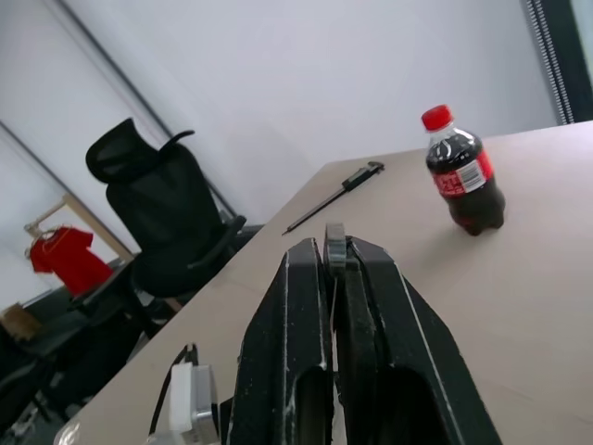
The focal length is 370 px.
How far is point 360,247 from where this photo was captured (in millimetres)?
86

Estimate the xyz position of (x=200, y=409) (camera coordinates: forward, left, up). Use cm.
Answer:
(25.9, 6.6, -13.4)

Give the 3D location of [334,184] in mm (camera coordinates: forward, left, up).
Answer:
(767, -87, 78)

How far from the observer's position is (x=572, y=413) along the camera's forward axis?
239mm

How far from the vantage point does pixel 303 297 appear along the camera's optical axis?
6.9 centimetres

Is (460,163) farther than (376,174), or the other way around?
(376,174)

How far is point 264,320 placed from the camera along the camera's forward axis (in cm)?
6.7

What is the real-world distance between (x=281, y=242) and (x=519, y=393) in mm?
490

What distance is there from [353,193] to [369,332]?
0.643 metres

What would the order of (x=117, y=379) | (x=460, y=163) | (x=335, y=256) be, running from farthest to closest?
(x=117, y=379)
(x=460, y=163)
(x=335, y=256)

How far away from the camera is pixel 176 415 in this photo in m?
0.255

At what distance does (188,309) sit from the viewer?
0.717m

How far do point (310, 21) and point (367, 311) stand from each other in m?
0.947

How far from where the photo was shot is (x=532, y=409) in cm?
25.3

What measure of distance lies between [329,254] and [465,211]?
1.192 feet

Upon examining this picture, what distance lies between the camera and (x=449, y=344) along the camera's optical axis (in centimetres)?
6.1

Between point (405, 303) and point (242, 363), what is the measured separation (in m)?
0.031

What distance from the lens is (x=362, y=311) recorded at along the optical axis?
0.066 m

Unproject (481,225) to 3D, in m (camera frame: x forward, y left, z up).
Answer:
(0.399, -0.206, -0.004)

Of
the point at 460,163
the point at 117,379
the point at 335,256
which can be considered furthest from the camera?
the point at 117,379

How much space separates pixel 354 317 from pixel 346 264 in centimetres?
1.6

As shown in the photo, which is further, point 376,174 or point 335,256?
point 376,174
